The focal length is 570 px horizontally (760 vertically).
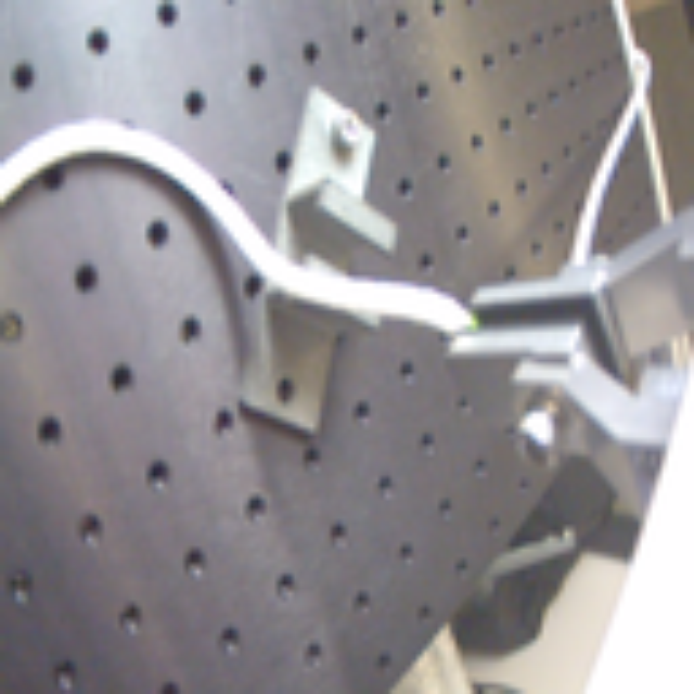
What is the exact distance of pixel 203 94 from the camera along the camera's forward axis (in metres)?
0.175

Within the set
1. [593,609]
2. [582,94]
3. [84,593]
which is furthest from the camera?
[593,609]

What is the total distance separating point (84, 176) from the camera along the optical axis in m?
0.152

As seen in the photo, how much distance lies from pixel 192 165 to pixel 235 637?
0.116 meters

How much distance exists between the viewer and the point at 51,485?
14.6cm

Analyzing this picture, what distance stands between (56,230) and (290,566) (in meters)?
0.113

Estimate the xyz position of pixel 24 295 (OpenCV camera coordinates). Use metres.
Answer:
(-0.092, -0.012, 0.142)

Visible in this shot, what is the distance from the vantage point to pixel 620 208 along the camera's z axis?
0.338m

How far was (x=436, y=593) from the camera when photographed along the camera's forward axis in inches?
9.26

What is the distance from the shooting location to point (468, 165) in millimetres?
249

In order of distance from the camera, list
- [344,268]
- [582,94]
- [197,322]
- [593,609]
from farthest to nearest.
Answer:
[593,609] > [582,94] > [344,268] > [197,322]

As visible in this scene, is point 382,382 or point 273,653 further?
point 382,382

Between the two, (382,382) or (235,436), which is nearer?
(235,436)

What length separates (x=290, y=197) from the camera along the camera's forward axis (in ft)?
0.621

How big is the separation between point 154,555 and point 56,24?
0.125 meters

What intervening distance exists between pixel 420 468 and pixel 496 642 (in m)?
1.188

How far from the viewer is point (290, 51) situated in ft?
0.637

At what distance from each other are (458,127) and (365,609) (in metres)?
0.160

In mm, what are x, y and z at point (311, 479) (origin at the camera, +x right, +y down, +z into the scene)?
(-14, 34, 198)

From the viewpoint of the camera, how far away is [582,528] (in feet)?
4.552

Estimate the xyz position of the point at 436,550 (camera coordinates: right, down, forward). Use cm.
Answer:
(3.6, 6.3, 23.5)
